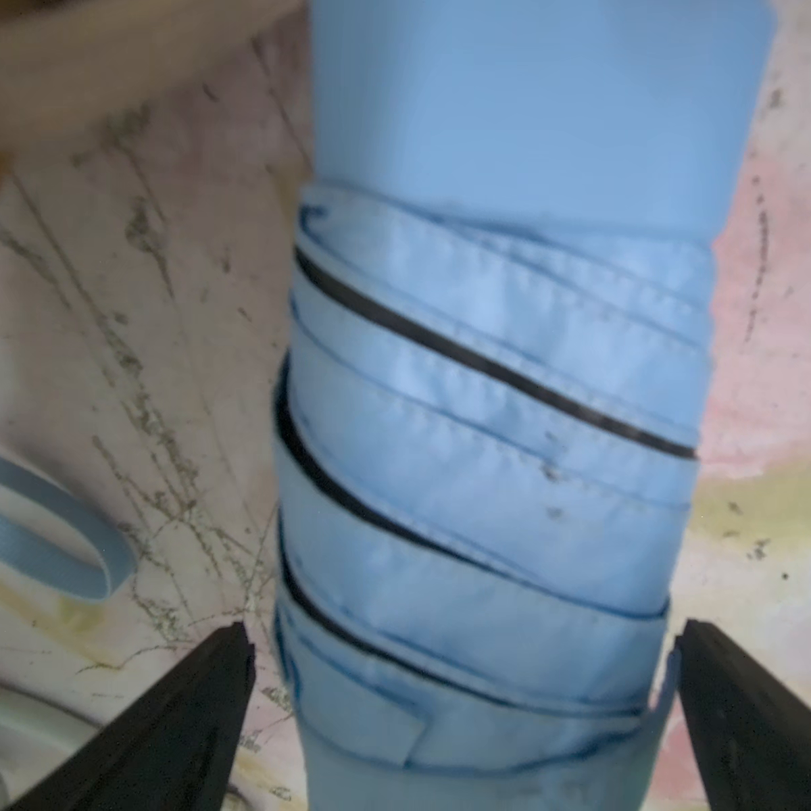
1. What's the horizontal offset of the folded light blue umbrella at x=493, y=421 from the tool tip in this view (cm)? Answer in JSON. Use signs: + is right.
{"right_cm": 0.3}
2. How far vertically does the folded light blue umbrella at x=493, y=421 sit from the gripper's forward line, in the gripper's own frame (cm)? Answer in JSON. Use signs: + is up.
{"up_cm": 6.0}
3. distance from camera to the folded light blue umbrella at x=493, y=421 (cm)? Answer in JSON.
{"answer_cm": 5.6}
